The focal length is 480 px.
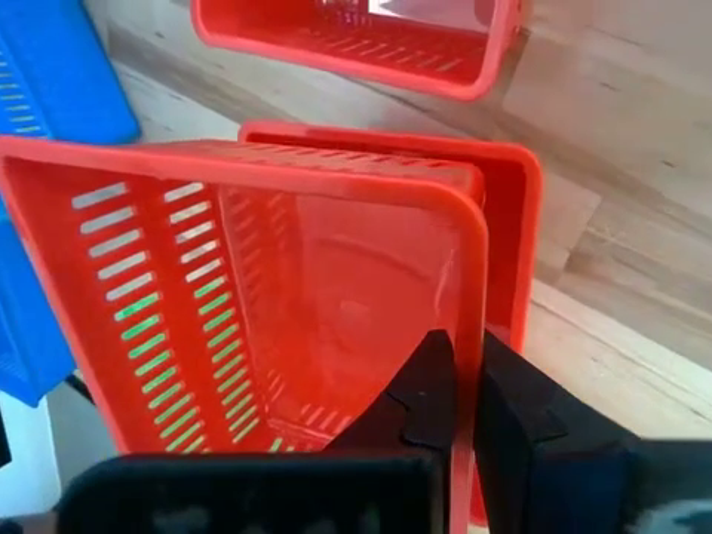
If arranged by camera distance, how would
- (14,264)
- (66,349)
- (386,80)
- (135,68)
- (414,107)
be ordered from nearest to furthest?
(386,80), (414,107), (135,68), (14,264), (66,349)

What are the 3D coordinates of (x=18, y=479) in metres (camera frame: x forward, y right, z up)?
(0.725, -0.469, -0.299)

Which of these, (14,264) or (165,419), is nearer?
(165,419)

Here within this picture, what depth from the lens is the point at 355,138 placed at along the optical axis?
159 mm

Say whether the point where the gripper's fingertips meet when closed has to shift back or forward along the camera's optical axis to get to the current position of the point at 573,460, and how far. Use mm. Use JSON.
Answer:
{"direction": "back", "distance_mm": 56}

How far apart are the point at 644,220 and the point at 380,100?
119mm

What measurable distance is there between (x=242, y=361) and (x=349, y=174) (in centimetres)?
12.5

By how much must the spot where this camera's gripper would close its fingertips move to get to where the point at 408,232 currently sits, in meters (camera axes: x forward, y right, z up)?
(0.040, -0.007, 0.030)

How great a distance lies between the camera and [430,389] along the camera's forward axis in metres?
0.074

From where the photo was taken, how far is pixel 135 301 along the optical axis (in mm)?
148

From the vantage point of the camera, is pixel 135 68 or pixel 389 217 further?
pixel 135 68

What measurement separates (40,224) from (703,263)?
207 mm

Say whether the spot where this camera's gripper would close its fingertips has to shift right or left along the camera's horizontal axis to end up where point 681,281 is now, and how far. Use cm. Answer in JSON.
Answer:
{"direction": "right", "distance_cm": 10.0}

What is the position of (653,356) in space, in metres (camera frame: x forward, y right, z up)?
(0.184, 0.123, -0.037)

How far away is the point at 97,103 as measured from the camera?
0.283 metres

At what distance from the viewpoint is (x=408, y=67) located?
14.5 centimetres

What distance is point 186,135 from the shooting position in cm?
28.6

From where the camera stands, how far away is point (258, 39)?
16.8 cm

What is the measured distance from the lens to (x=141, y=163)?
0.333 feet

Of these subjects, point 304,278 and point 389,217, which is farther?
point 304,278

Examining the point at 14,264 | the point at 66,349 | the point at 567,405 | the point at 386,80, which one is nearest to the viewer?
the point at 567,405

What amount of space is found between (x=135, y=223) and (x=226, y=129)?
0.136 m

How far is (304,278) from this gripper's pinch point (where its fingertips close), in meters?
0.077

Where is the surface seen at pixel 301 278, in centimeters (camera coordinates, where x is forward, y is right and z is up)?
(17.1, -1.8, -0.4)

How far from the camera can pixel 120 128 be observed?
293mm

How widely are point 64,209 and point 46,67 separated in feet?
0.602
